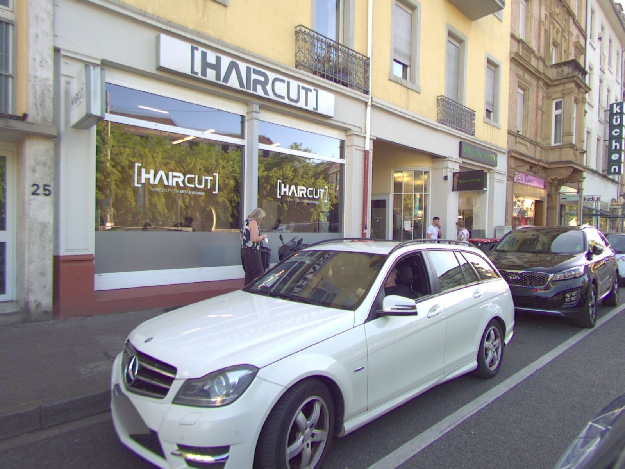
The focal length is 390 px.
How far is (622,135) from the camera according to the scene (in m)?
27.3

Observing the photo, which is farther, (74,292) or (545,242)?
(545,242)

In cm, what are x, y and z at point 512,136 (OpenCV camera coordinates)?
(812, -382, 1626)

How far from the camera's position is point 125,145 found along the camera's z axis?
1061cm

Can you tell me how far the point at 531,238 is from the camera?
8.72 m

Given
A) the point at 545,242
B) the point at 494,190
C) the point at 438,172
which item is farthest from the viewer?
the point at 494,190

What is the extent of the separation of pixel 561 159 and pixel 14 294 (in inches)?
831

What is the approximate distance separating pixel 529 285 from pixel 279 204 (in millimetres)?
9012

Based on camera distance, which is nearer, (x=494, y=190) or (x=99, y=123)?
(x=99, y=123)

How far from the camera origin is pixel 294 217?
529 inches

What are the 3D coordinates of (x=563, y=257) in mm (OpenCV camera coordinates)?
(4134, 360, 6687)

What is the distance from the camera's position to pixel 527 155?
1695 cm

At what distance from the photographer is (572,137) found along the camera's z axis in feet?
61.0

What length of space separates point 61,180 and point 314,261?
3.83 meters

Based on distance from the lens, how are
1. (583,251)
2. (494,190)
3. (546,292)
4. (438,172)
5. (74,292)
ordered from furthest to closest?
1. (494,190)
2. (438,172)
3. (583,251)
4. (546,292)
5. (74,292)

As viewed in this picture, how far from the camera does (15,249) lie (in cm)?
550

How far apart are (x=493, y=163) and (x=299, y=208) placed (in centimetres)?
761

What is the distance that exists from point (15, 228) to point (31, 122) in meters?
1.69

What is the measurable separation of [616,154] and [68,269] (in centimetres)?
3321

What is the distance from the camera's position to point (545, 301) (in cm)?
655

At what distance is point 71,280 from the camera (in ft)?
17.2

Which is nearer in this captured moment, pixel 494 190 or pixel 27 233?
pixel 27 233

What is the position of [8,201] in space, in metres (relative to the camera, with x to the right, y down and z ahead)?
(-4.45, -0.46, 5.41)
